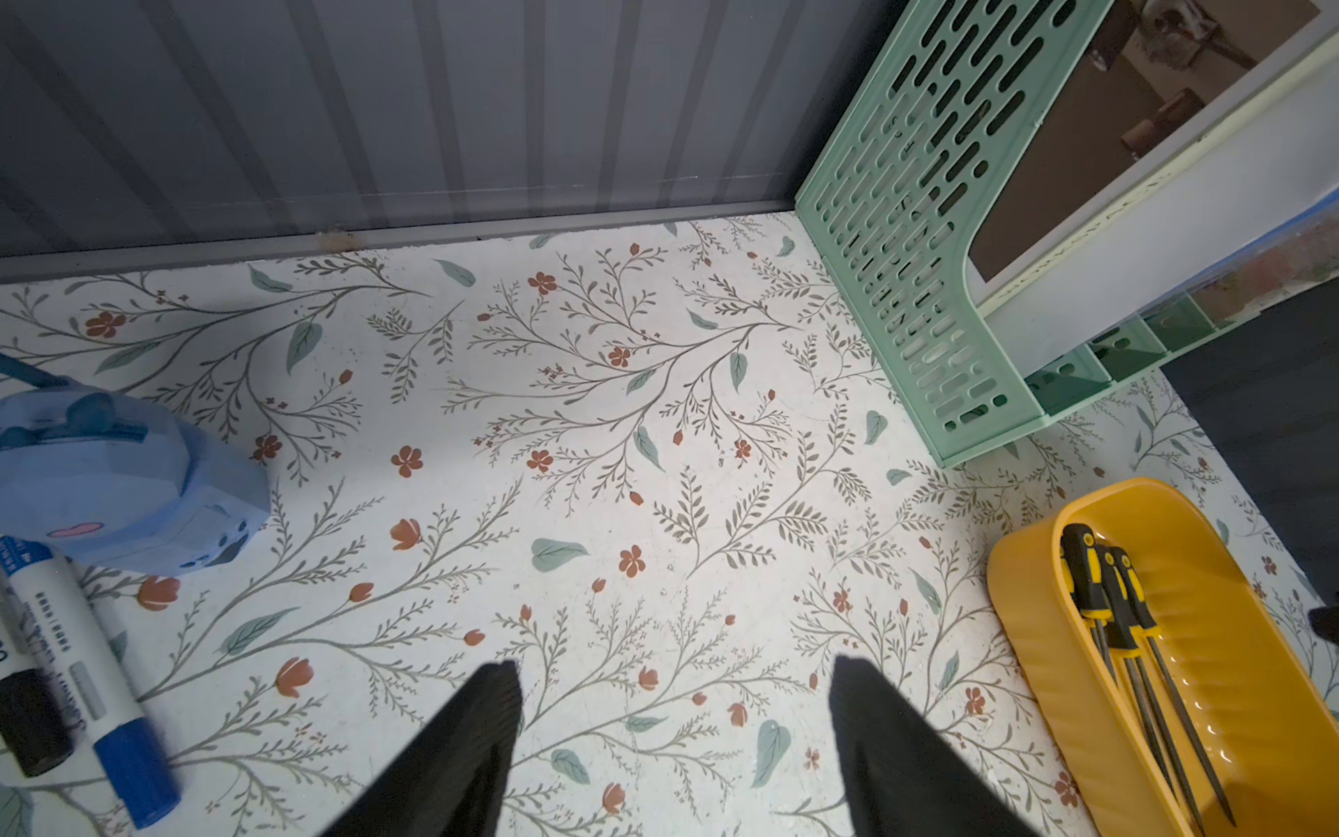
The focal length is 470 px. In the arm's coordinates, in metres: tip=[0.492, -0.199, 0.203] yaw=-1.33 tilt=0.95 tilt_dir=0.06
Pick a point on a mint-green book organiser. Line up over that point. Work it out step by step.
Mint-green book organiser: at (927, 144)
Going straight down, the gripper lands at: (585, 673)
Gap right in the image ≈ 0.190 m
Gap up in the image ≈ 0.293 m
Image right, in the arm's axes = (cos(yaw), sin(yaw)) = (cos(-1.33), sin(-1.33)) = (0.238, -0.971)
Image up, in the arm's axes = (-sin(yaw), cos(yaw)) = (0.971, 0.238)
Move = gap right × image right + gap up × image up = 0.190 × (0.238, -0.971) + 0.293 × (0.971, 0.238) = (0.330, -0.115) m
New position = tip + move = (0.492, -0.199) + (0.330, -0.115) = (0.822, -0.314) m
Length of the move = √(0.330² + (-0.115)²) = 0.349 m
Lined up before moving (within 0.02 m)? 0.349 ≥ 0.02, so no
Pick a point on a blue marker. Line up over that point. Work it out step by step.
Blue marker: at (141, 762)
Going straight down, the gripper lands at: (585, 673)
Gap right in the image ≈ -0.177 m
Gap up in the image ≈ -0.031 m
Image right, in the arm's axes = (cos(yaw), sin(yaw)) = (cos(-1.33), sin(-1.33)) = (0.238, -0.971)
Image up, in the arm's axes = (-sin(yaw), cos(yaw)) = (0.971, 0.238)
Move = gap right × image right + gap up × image up = -0.177 × (0.238, -0.971) + (-0.031) × (0.971, 0.238) = (-0.072, 0.164) m
New position = tip + move = (0.492, -0.199) + (-0.072, 0.164) = (0.420, -0.035) m
Length of the move = √((-0.072)² + 0.164²) = 0.179 m
Lined up before moving (within 0.02 m)? 0.179 ≥ 0.02, so no
